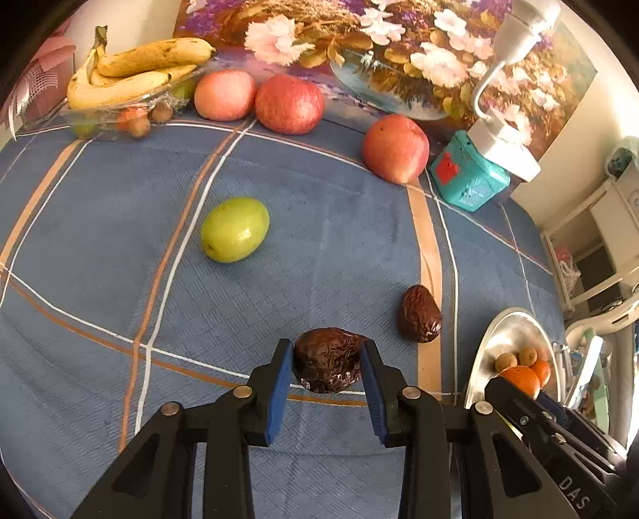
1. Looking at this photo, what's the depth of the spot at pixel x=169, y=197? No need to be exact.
About 6 inches
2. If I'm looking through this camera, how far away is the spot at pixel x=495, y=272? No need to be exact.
About 10 inches
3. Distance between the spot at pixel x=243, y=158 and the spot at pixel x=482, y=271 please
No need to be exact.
About 11 inches
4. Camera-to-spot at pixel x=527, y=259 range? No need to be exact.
About 13 inches
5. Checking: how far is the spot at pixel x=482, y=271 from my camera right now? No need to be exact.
About 9 inches
